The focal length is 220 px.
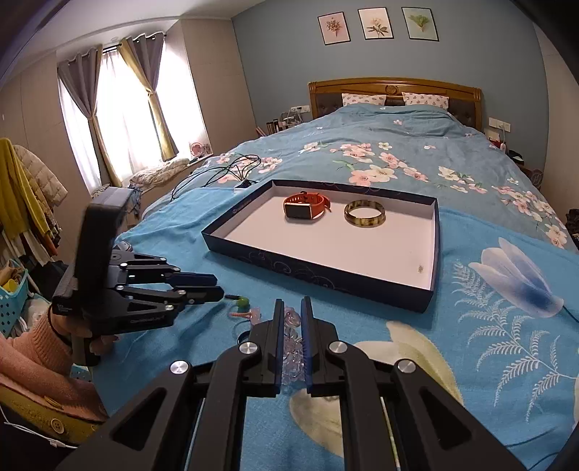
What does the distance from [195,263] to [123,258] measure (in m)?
0.114

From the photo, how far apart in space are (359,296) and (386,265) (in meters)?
0.055

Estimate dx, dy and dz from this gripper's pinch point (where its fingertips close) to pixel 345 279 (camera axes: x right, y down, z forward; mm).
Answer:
(50, -10, 71)

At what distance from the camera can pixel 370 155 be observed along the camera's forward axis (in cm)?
67.9

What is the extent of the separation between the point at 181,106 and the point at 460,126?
278.6cm

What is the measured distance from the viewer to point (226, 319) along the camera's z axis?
0.215 metres

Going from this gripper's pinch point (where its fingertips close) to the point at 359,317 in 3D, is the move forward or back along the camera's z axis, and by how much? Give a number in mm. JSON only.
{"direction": "forward", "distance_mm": 60}

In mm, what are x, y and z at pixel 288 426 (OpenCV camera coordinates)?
(-1, 128, 124)

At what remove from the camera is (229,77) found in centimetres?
205.9

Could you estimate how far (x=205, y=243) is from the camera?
332 millimetres

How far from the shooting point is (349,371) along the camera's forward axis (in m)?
0.062

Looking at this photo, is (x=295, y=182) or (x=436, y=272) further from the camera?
(x=295, y=182)

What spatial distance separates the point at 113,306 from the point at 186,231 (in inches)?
10.23

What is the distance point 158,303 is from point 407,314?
0.222 m

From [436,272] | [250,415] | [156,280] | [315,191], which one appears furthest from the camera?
[315,191]

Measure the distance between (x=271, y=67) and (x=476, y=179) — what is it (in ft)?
8.510

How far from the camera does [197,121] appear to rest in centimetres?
207.6

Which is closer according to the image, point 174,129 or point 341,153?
point 341,153

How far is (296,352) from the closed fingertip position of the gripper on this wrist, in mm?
44

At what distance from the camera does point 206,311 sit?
8.92 inches

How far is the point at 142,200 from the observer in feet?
5.806

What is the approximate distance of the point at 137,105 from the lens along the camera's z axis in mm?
1612

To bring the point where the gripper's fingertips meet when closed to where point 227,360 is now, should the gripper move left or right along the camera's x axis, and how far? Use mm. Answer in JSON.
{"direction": "left", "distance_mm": 22}

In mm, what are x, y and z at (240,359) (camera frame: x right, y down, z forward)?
(-17, 37, 67)

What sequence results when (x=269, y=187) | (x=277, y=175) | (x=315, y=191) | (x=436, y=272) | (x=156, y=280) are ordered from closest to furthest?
(x=436, y=272), (x=156, y=280), (x=315, y=191), (x=269, y=187), (x=277, y=175)

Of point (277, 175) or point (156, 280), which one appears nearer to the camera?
point (156, 280)

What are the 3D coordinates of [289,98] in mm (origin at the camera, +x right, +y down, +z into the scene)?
(-13, -1810, 2203)
